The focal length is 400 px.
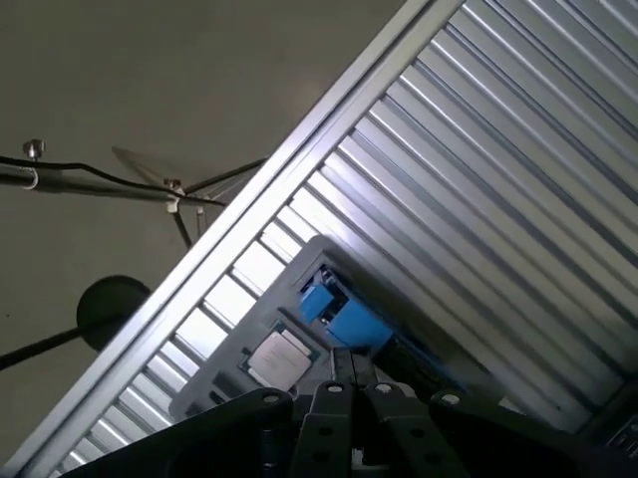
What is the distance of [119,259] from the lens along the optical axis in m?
1.179

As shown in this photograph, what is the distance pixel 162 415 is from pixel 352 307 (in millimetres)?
257

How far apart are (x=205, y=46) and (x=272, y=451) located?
127.0cm

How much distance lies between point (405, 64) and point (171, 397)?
36.0 centimetres

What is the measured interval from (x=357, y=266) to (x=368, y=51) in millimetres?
186

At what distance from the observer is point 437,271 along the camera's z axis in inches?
13.53

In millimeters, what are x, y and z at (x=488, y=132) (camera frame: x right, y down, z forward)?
(148, -97, 341)

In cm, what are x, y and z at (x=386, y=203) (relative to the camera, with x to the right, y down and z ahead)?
(5.9, -3.6, 34.4)

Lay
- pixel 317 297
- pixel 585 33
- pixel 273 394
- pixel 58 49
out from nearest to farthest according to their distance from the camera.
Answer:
pixel 273 394 → pixel 317 297 → pixel 585 33 → pixel 58 49

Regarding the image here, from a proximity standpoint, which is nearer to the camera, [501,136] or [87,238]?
[501,136]

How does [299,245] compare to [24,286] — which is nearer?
[299,245]

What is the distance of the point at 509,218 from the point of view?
341 millimetres

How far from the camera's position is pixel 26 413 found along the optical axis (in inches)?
47.14

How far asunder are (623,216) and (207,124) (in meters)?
1.058

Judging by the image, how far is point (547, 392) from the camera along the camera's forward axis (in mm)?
345

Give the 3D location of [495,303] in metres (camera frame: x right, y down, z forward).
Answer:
(0.155, 0.051, 0.343)

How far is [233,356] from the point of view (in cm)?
33.9

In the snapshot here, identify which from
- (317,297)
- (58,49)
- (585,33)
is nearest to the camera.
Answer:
(317,297)

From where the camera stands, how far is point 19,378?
3.947ft

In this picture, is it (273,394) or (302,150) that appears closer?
(273,394)

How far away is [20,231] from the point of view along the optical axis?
1.185 meters

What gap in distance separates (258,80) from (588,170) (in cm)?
99.8

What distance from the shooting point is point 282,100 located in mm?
1147
